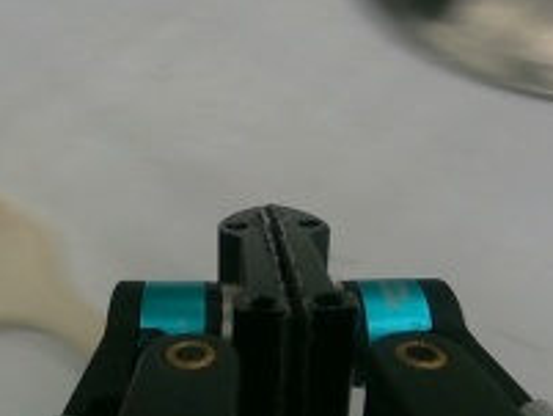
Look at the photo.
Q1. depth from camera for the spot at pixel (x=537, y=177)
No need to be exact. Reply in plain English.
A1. That's 15 cm.

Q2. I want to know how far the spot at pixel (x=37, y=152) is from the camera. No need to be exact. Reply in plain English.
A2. I'd say 16 cm.

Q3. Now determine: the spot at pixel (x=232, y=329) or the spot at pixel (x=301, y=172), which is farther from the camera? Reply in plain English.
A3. The spot at pixel (x=301, y=172).

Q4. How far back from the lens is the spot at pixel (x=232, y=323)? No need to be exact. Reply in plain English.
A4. Close to 8 cm.

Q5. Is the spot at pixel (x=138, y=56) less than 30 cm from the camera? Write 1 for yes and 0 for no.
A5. 1

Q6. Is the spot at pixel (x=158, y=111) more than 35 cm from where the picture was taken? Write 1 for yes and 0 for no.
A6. 0

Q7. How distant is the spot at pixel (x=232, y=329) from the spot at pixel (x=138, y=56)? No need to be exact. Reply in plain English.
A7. Looks like 13 cm.

